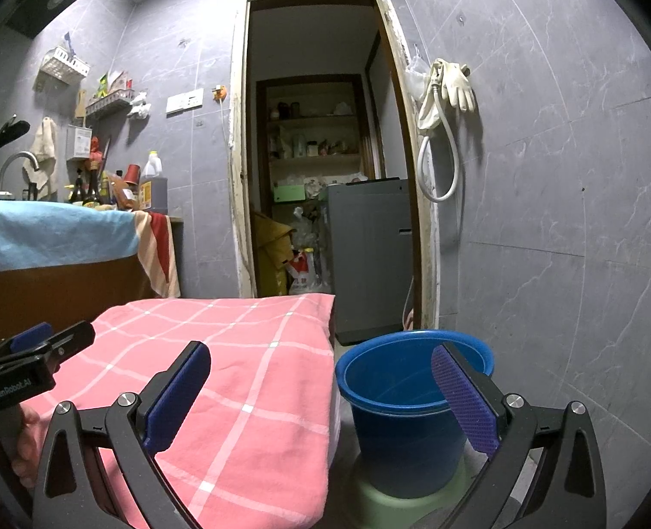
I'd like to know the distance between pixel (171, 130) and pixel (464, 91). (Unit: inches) 42.8 in
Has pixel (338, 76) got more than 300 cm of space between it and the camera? no
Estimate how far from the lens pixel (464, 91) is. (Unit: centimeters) 62.1 cm
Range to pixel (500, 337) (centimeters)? 68.8 cm
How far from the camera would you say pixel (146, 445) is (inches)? 1.9 in
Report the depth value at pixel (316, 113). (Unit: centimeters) 207.0 cm
